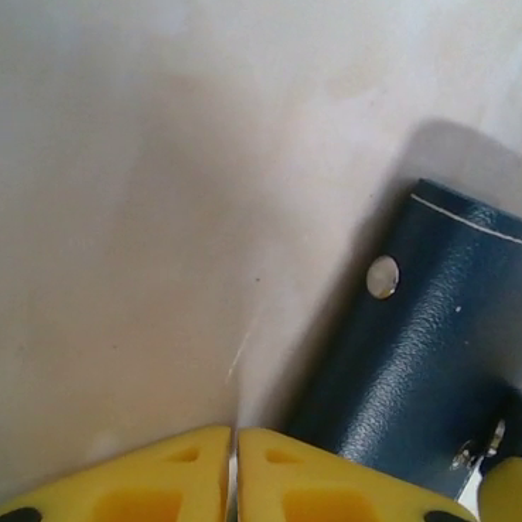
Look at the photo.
The pale snap button: nearer than 80 millimeters to the end effector's fingertips? Reply YES or NO. Answer: YES
